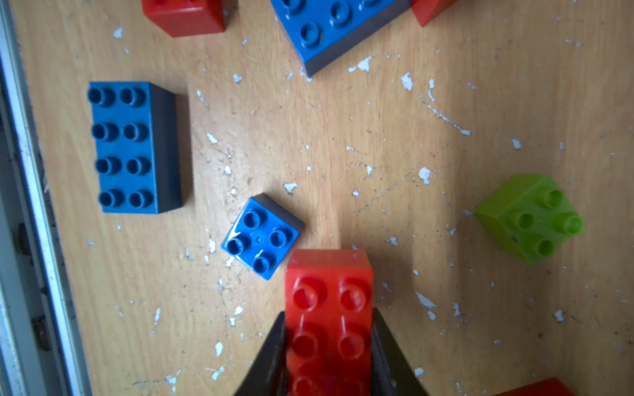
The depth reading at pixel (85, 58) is 13 centimetres.
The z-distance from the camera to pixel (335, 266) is 8 centimetres.
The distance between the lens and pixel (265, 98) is 12 centimetres.
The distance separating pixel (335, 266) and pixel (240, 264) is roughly 8 centimetres.
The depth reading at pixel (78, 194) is 14 centimetres.
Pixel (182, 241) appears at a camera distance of 14 centimetres.
